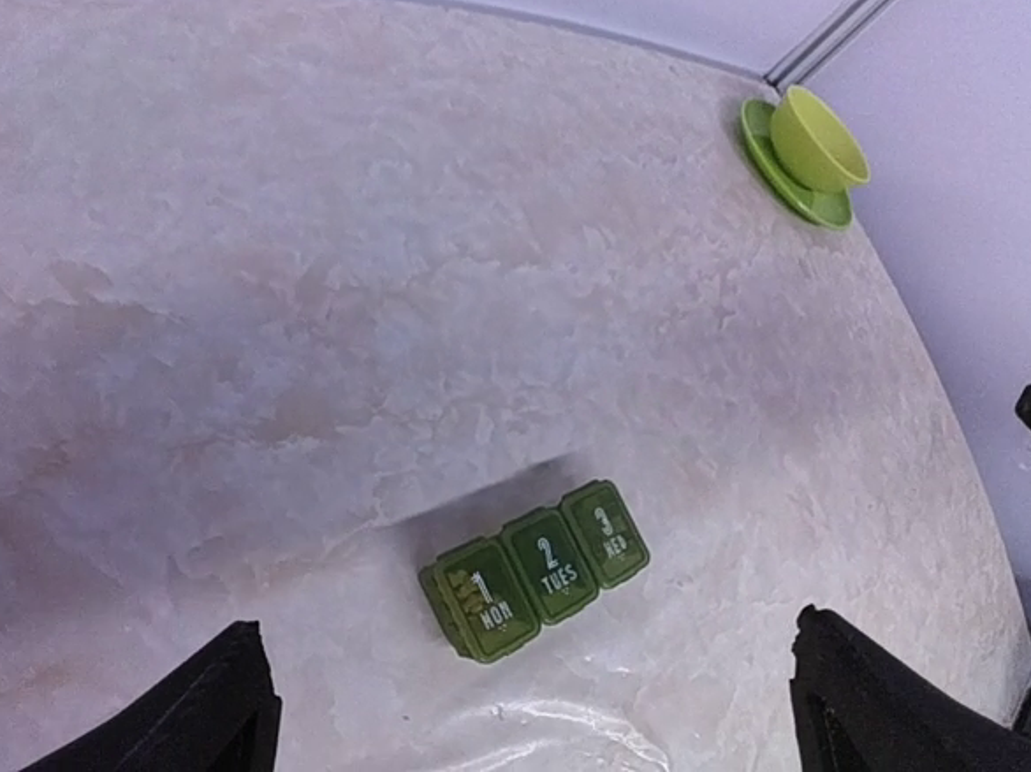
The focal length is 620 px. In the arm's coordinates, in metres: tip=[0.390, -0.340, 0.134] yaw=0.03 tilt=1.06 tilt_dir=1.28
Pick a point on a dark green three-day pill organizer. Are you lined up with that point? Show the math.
Dark green three-day pill organizer: pixel (493, 588)
Where the gripper would land if lowered straight down: (351, 663)
Offset right in the picture ~ 0.043 m
Offset up in the picture ~ 0.029 m
Picture right, in the arm's axes = (cos(yaw), sin(yaw)) = (cos(0.03), sin(0.03)) = (1.000, 0.030)
Picture up, in the arm's axes = (-sin(yaw), cos(yaw)) = (-0.030, 1.000)
Move = offset right * picture right + offset up * picture up = 0.043 * (1.000, 0.030) + 0.029 * (-0.030, 1.000) = (0.042, 0.030) m
New position = tip + move = (0.390, -0.340) + (0.042, 0.030) = (0.432, -0.310) m
Length of the move = sqrt(0.042**2 + 0.030**2) = 0.052 m
Lined up (within 0.02 m)? 0.052 >= 0.02, so no
